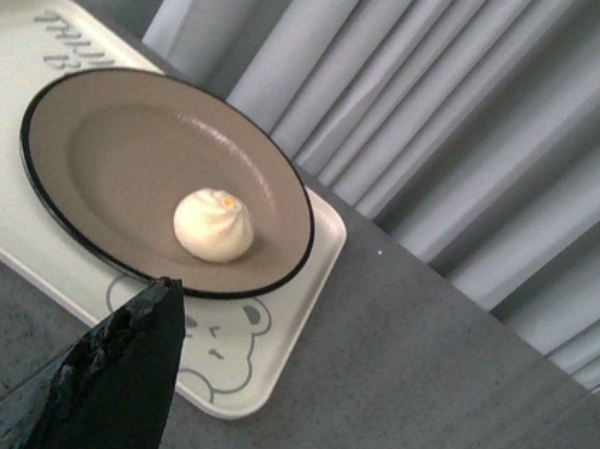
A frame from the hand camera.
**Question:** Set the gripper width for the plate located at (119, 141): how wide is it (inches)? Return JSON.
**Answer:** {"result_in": 8.5}

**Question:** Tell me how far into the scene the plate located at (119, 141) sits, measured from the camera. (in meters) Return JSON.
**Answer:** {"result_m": 0.426}

